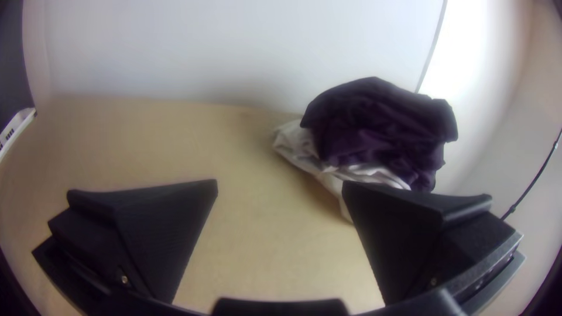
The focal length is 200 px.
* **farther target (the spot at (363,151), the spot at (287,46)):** spot at (287,46)
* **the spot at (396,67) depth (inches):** 23.5
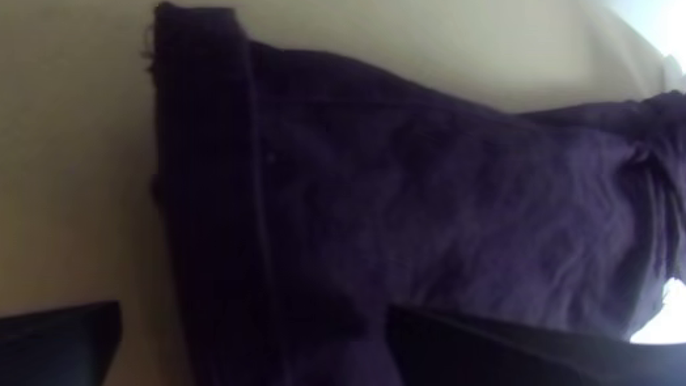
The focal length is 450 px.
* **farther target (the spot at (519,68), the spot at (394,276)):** spot at (519,68)
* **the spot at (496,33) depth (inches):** 11.0
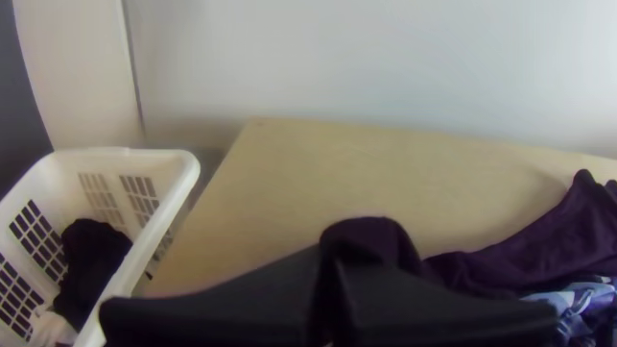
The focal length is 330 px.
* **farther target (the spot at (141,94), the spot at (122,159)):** spot at (141,94)
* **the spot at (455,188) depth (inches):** 16.0
